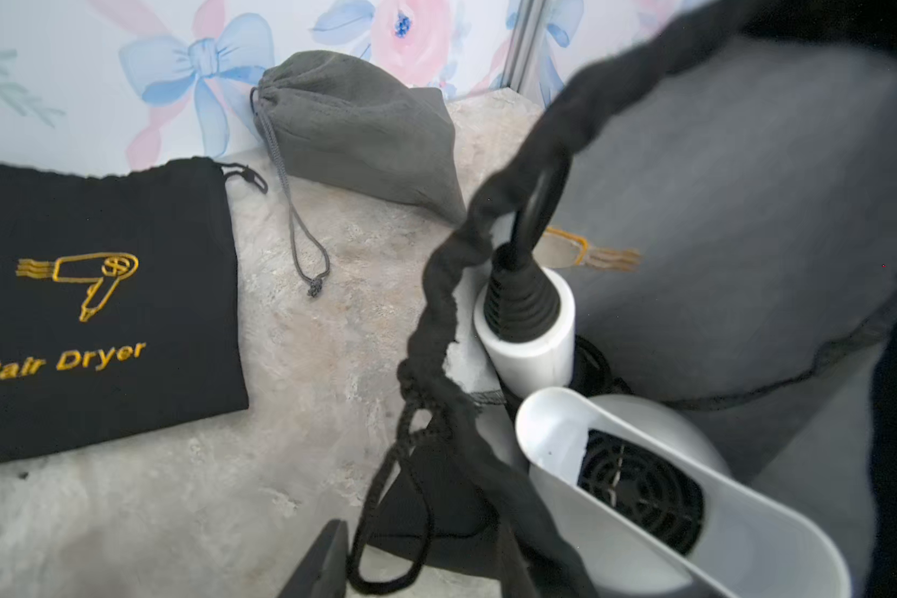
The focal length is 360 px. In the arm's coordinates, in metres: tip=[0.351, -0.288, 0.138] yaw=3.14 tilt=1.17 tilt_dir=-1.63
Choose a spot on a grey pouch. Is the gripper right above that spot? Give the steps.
Grey pouch: pixel (364, 134)
Going straight down, the gripper lands at: (396, 591)
Offset right in the image ≈ -0.046 m
Offset up in the image ≈ 0.306 m
Image right, in the arm's axes = (cos(yaw), sin(yaw)) = (cos(3.14), sin(3.14)) = (-1.000, 0.002)
Image up, in the arm's axes = (-sin(yaw), cos(yaw)) = (-0.002, -1.000)
Move = offset right × image right + offset up × image up = -0.046 × (-1.000, 0.002) + 0.306 × (-0.002, -1.000) = (0.045, -0.306) m
New position = tip + move = (0.351, -0.288) + (0.045, -0.306) = (0.396, -0.594) m
Distance to move = √(0.045² + (-0.306)²) = 0.309 m
Lined up (within 0.02 m)? 0.309 ≥ 0.02, so no
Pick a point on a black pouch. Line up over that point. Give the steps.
Black pouch: pixel (76, 278)
Going straight down, the gripper lands at: (396, 591)
Offset right in the image ≈ -0.245 m
Offset up in the image ≈ 0.176 m
Image right, in the arm's axes = (cos(yaw), sin(yaw)) = (cos(3.14), sin(3.14)) = (-1.000, 0.002)
Image up, in the arm's axes = (-sin(yaw), cos(yaw)) = (-0.002, -1.000)
Move = offset right × image right + offset up × image up = -0.245 × (-1.000, 0.002) + 0.176 × (-0.002, -1.000) = (0.245, -0.176) m
New position = tip + move = (0.351, -0.288) + (0.245, -0.176) = (0.596, -0.464) m
Distance to move = √(0.245² + (-0.176)²) = 0.302 m
Lined up already (within 0.02 m)? 0.302 ≥ 0.02, so no
